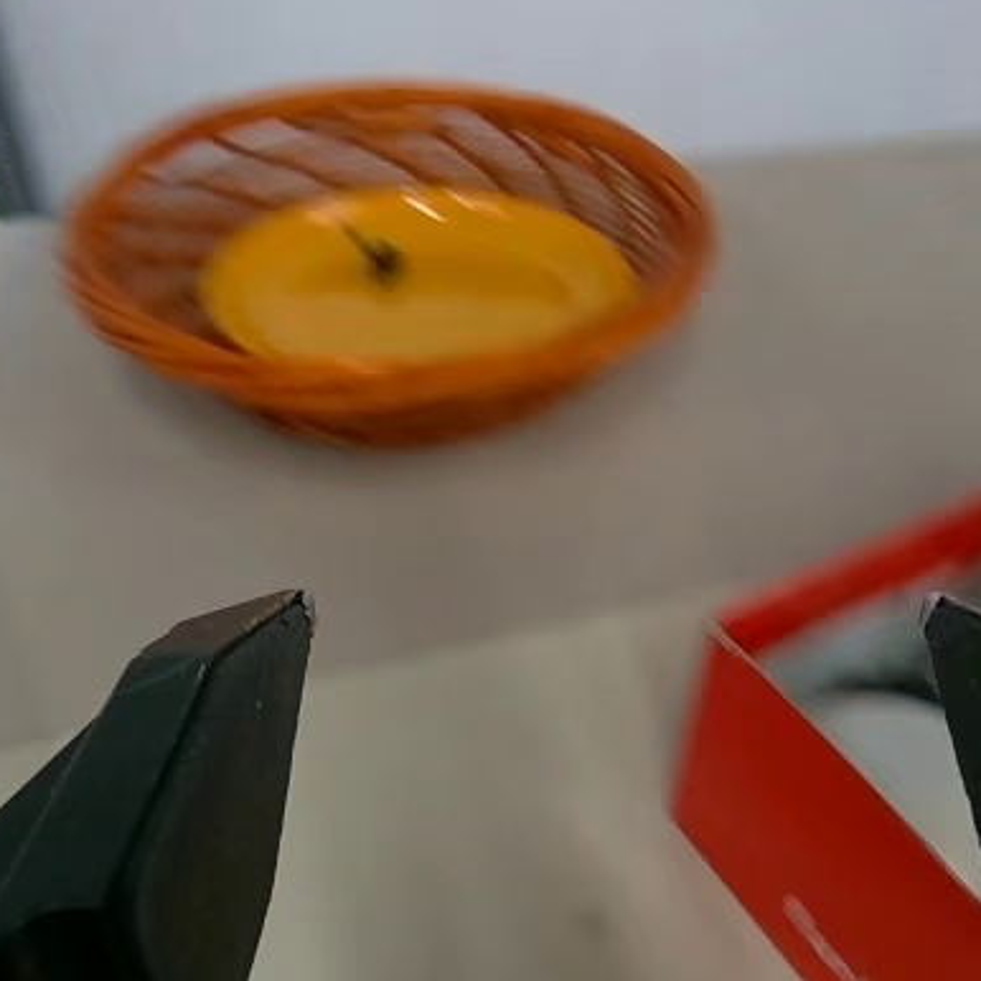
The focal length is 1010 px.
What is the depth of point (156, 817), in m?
0.064
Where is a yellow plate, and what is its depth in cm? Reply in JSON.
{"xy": [390, 273], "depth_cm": 47.3}
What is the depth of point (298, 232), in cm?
46.4
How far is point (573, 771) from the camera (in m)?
0.299
